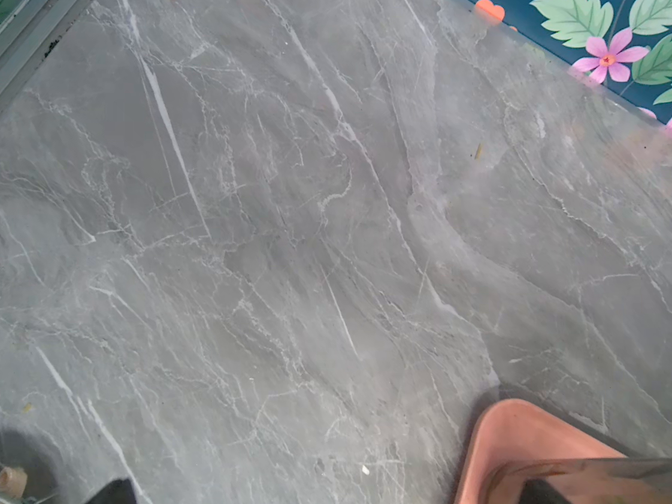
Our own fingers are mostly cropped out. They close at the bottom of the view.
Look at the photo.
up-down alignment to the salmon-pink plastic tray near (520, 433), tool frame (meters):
down by 0.137
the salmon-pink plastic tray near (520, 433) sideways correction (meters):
right by 0.131
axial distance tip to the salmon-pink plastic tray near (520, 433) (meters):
0.145
